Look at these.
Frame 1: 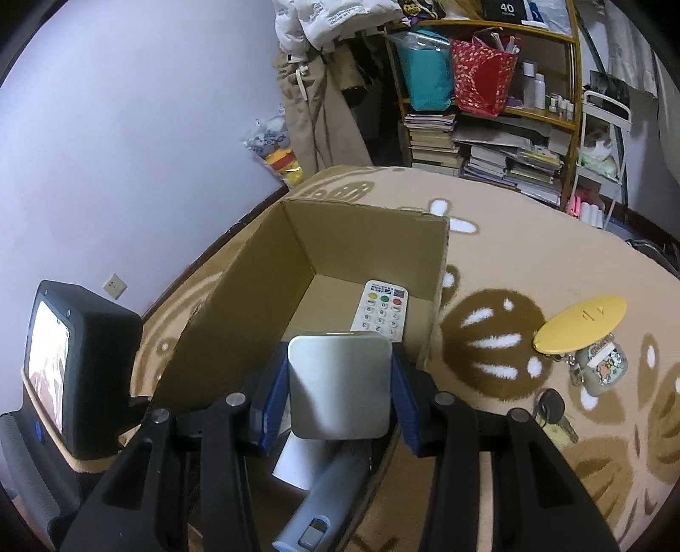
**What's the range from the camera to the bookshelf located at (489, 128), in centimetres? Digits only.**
75.0

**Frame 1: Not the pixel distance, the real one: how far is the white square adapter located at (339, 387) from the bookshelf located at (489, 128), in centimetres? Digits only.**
107.1

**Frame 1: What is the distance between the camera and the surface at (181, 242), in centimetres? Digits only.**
100.8

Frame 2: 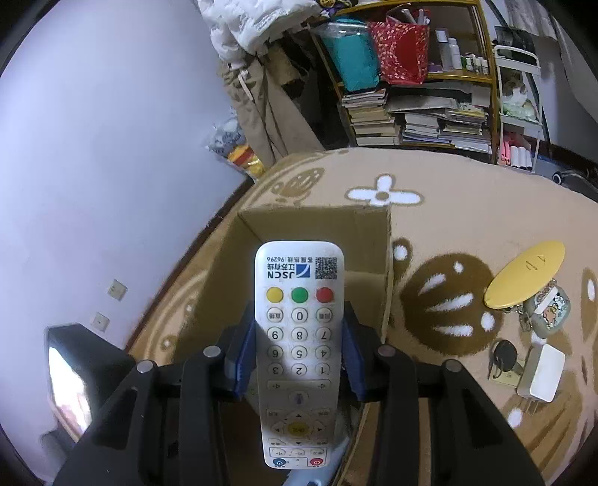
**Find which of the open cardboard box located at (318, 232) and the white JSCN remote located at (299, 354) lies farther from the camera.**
open cardboard box

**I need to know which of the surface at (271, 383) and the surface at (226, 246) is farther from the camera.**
surface at (226, 246)

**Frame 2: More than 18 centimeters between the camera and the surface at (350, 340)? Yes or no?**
No.

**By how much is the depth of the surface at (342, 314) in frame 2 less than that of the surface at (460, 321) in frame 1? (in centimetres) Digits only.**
12.2

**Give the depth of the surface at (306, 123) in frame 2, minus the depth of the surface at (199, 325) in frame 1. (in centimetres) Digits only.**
77.4

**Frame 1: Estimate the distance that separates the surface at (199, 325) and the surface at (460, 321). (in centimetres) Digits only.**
22.2

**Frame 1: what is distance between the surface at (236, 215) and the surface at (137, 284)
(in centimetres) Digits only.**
57.2

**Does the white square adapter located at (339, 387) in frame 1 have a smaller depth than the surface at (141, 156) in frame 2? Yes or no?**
Yes.

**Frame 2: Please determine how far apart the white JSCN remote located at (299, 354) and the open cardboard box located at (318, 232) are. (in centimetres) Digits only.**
12.8

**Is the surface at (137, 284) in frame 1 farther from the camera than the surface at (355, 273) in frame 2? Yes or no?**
Yes.

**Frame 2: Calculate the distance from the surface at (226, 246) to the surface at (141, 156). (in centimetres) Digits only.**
98.6

